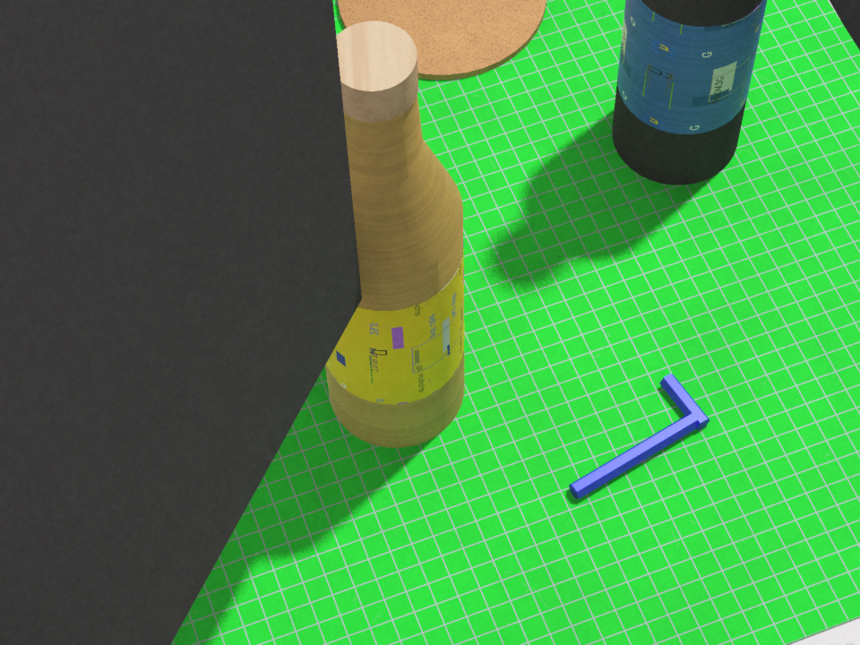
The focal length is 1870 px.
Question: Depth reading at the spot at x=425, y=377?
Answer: 762 mm

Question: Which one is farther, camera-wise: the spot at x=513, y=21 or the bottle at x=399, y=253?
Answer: The spot at x=513, y=21

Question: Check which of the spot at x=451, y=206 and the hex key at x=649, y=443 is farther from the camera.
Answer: The hex key at x=649, y=443

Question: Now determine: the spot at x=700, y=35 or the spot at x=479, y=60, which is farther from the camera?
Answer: The spot at x=479, y=60

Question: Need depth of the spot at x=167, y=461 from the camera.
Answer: 566 mm

